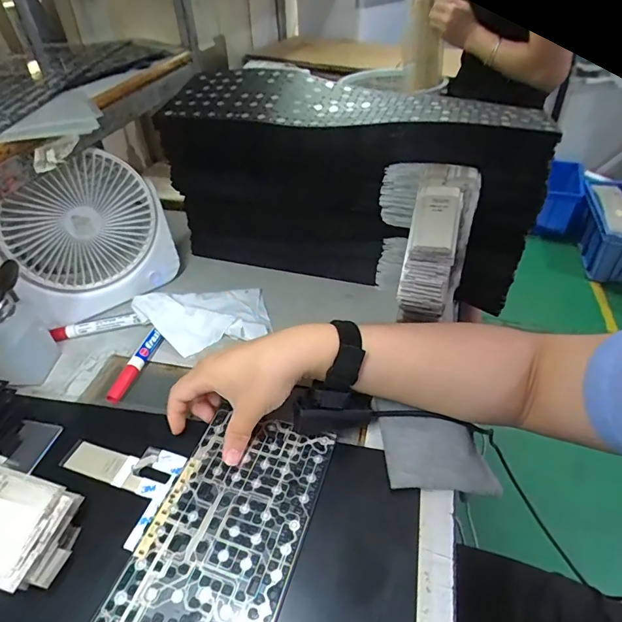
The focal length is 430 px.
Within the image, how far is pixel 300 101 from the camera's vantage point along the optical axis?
1.610 ft

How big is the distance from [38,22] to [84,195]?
32.8cm

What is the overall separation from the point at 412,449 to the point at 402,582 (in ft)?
0.354

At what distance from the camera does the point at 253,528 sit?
1.144 ft

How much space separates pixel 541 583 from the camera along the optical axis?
0.553 meters

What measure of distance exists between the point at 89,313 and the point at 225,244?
20.2 cm

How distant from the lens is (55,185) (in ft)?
1.520

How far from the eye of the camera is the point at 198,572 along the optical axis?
325 millimetres

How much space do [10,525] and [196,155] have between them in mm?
421

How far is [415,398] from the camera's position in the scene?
404 millimetres

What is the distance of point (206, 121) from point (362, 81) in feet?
3.537

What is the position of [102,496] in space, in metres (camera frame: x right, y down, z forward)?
(-0.180, 0.160, 0.374)

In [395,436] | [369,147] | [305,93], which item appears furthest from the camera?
[305,93]

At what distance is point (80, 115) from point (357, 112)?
0.274 metres

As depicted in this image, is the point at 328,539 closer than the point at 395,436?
Yes

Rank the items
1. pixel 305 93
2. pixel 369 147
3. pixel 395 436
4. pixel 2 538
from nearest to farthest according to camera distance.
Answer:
pixel 2 538 → pixel 395 436 → pixel 369 147 → pixel 305 93

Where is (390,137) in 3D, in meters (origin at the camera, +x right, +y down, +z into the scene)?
(0.082, -0.179, 0.448)

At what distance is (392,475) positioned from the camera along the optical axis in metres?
0.375

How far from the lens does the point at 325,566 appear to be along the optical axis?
0.328 meters

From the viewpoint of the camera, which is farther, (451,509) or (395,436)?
(395,436)

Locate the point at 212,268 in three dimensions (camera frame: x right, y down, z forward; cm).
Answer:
(-15.0, -6.5, 66.0)

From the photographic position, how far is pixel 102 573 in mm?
325

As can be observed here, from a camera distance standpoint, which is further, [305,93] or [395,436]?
[305,93]
